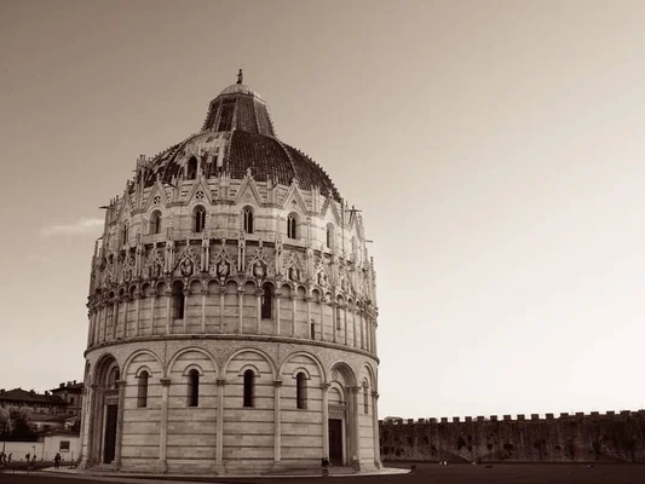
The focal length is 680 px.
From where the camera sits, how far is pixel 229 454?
38.5 metres

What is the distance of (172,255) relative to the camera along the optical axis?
42.2 m

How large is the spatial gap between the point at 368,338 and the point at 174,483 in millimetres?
20975

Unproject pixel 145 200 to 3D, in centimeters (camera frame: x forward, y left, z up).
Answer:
(4565, 1174, 278)

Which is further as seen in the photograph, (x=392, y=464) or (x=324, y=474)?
(x=392, y=464)

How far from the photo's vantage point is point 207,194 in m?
44.1

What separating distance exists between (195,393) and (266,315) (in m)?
6.26

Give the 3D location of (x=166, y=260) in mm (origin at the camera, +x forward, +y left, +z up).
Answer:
(42192, 9598, -1154)

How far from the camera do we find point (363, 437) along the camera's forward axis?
146 feet

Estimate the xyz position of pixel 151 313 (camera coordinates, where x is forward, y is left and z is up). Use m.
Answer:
(41.65, 10.35, -4.37)

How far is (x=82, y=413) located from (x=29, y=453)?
22.3m

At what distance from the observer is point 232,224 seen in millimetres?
43418

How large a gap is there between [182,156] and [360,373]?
1938cm

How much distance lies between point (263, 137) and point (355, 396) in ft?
65.1

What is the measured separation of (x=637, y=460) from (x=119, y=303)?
144 ft

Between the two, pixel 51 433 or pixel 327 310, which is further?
pixel 51 433

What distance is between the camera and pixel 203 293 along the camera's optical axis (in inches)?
1622

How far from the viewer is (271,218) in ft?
145

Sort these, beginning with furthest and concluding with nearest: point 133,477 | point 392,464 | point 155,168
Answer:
point 392,464
point 155,168
point 133,477

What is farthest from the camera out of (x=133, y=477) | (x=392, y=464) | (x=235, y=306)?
(x=392, y=464)

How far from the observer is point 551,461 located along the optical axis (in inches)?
2366

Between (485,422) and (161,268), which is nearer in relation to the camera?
(161,268)

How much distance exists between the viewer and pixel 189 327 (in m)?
40.7
